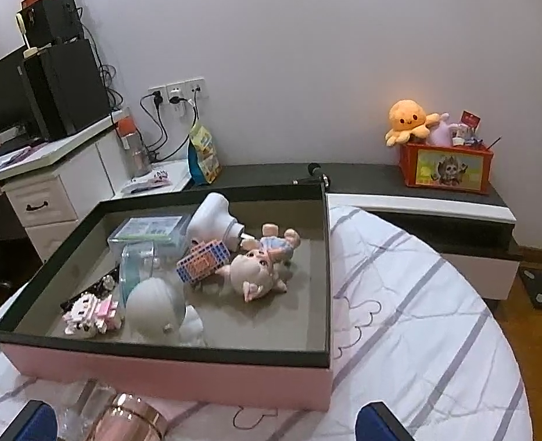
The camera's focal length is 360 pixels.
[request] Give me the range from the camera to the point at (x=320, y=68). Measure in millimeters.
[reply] Close to 1276 mm.
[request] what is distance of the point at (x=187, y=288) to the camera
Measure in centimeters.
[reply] About 33.9 cm from the camera.
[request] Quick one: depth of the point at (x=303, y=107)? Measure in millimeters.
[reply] Close to 1365 mm.
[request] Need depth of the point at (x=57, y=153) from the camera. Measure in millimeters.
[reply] Around 1035 mm.
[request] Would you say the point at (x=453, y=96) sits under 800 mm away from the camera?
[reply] no
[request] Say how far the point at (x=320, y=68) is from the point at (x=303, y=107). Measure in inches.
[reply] I'd say 7.0 in.
